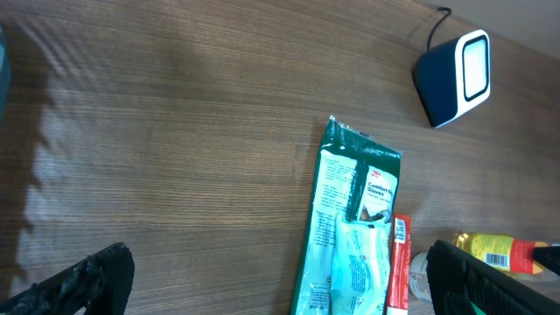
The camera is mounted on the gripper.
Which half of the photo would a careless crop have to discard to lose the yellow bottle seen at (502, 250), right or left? Right
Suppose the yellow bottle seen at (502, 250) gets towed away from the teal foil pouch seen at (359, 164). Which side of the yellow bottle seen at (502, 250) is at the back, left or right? Left
